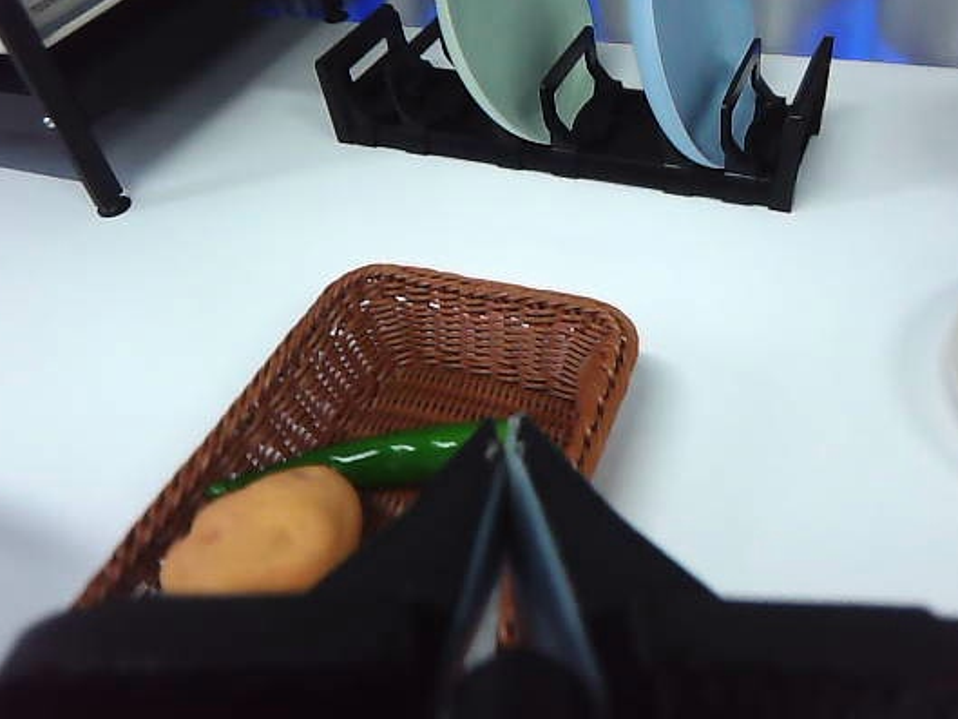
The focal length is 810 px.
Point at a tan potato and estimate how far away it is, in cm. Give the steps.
Position in the image: (272, 536)
Edges: (189, 533), (360, 526)
Size in the image = sqrt((360 - 189)^2 + (533 - 526)^2) = 171 px
Real size ≈ 7.6 cm
Depth = focal length * real size / size in the image = 810 * 7.6 / 171 = 36.0 cm
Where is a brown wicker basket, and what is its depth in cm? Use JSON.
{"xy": [397, 348], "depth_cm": 50.5}
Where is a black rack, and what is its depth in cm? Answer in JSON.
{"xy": [410, 104], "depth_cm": 71.7}
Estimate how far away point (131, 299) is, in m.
0.61
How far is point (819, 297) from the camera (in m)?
0.53
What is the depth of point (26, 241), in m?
0.68
